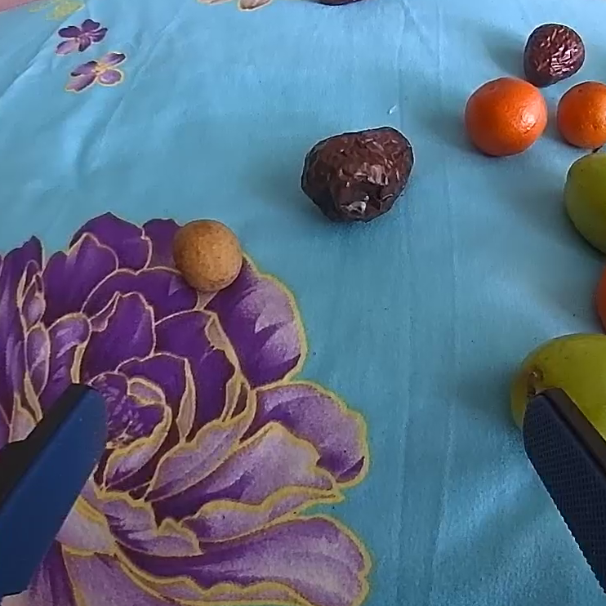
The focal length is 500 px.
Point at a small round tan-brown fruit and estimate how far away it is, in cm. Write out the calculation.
Pixel: (205, 246)
Edges: (208, 220), (208, 291)
Span in pixels = 291 - 220 = 71 px
True span ≈ 2.6 cm
Depth = focal length * true span / span in pixels = 500 * 2.6 / 71 = 18.3 cm
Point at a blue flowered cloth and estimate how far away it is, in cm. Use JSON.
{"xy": [314, 523], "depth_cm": 12.8}
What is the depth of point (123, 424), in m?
0.148
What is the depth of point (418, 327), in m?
0.166
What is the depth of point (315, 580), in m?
0.117
